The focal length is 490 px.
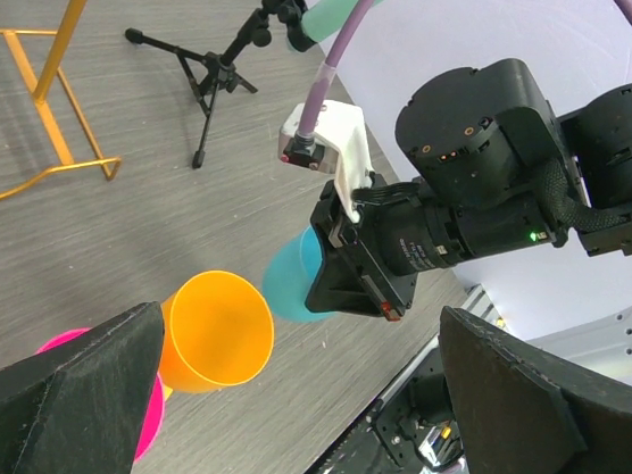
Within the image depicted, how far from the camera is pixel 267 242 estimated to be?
2.058ft

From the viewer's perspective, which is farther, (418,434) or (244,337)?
(418,434)

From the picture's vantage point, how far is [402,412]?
0.648 m

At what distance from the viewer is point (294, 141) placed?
0.301 metres

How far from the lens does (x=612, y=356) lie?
1.541 ft

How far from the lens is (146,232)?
523 mm

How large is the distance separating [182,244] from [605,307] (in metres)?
0.669

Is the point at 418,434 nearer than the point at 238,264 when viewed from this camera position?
No

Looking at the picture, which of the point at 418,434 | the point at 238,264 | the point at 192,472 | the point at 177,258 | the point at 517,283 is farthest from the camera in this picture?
the point at 517,283

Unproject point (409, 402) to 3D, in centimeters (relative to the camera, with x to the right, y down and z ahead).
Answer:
(12.7, 22.6, 66.2)

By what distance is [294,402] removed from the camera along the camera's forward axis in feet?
1.822

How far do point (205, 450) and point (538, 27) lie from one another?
71.0cm

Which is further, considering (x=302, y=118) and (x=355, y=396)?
(x=355, y=396)

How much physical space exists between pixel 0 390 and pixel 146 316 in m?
0.053

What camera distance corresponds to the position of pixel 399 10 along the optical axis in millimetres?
827

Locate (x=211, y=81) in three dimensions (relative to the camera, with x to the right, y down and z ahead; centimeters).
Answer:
(-13.0, -19.4, 61.6)

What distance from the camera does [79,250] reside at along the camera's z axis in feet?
1.539

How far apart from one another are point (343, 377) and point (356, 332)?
7.0 centimetres

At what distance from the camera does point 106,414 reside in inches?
4.13

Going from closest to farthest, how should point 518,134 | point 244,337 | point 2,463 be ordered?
point 2,463 → point 518,134 → point 244,337

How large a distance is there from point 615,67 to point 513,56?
13.8 cm

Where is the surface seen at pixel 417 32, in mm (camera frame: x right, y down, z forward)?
(167, -337, 820)

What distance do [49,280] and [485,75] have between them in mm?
400
